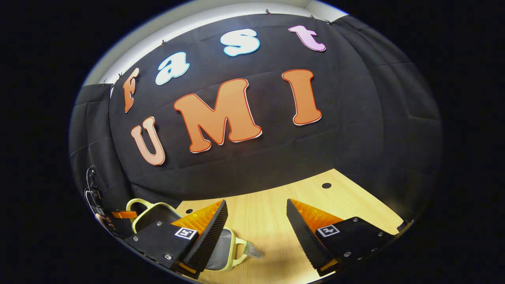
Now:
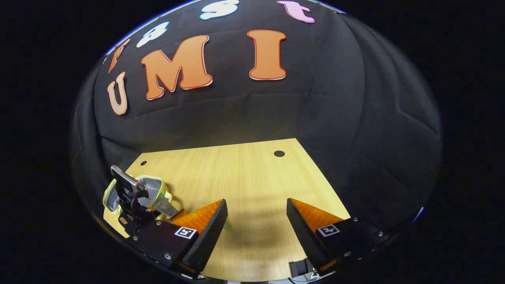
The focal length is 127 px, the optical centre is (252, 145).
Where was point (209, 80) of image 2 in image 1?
[258, 131]
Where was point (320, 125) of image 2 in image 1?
[353, 151]
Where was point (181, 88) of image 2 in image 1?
[230, 140]
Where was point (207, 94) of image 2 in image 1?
[257, 144]
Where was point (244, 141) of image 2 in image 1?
[293, 181]
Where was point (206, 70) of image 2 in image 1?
[253, 120]
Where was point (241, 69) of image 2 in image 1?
[284, 116]
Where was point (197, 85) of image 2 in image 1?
[247, 137]
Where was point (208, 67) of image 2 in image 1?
[255, 117]
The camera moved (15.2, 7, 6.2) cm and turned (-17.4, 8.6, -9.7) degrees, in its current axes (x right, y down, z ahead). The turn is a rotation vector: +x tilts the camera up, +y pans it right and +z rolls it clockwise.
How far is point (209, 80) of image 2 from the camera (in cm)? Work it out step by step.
Same point in image 1: (258, 131)
Lens distortion: too large to triangulate
Depth by eye ≈ 45.3 cm
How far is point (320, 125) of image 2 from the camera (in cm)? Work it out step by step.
Same point in image 1: (353, 151)
Lens distortion: too large to triangulate
Depth by eye ≈ 61.9 cm
